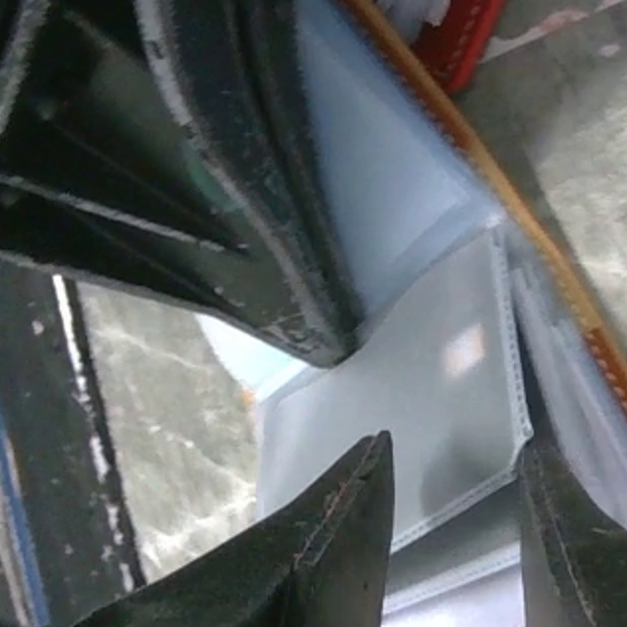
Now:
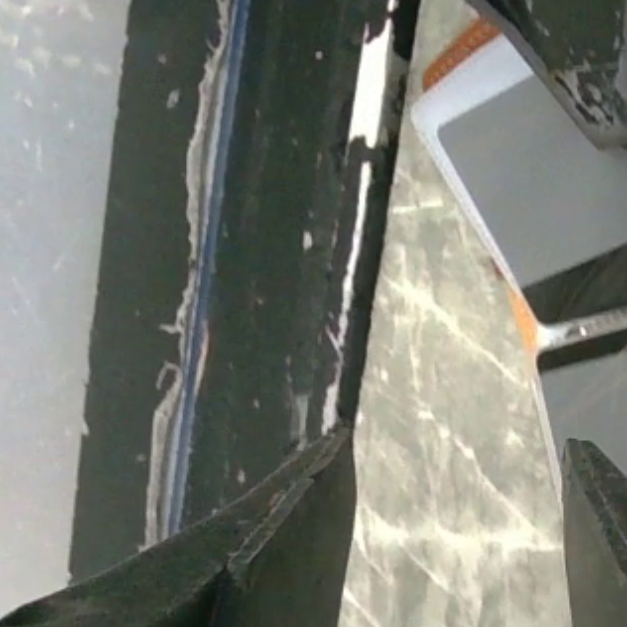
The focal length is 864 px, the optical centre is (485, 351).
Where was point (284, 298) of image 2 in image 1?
[41, 383]
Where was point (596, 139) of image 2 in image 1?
moved
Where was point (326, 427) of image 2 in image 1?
[102, 475]
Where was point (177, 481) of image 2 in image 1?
[30, 576]
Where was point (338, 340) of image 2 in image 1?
[85, 400]
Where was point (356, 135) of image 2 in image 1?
hidden
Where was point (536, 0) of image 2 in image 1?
moved
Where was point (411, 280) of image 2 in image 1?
[107, 323]
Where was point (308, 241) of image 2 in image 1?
[38, 327]
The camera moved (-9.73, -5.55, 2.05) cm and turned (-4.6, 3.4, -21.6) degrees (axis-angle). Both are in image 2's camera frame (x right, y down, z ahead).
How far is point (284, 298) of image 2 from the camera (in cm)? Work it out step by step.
Same point in image 1: (41, 383)
Lens distortion: small
Without the rotation = (41, 383) rotated by (4.6, -3.4, 21.6) degrees = (5, 133)
Shift in x = 5 - 284 = -279 px
Pixels from centre = 5 - 485 = -480 px
Depth = (focal length * move right - pixels from centre * move ahead) / shift = (864 * (-9.73) - (-480) * 2.05) / (-279) = (-8406.72 - (-984)) / (-279) = -7422.72 / (-279) = 26.6 cm
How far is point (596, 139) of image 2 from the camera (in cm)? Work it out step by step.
Same point in image 1: it moved, so can't triangulate
Depth ≈ 16.2 cm
